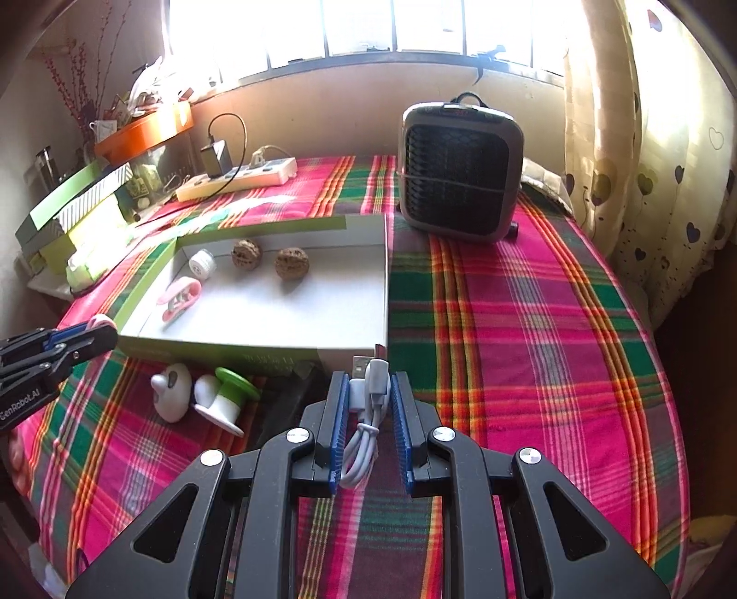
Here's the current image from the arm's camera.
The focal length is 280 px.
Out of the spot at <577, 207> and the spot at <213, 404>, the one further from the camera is the spot at <577, 207>.
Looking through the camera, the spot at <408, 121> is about 0.210 meters away.
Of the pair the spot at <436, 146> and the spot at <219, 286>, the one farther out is the spot at <219, 286>.
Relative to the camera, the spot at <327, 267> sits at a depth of 0.253 meters.
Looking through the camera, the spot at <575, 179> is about 0.355 meters away.
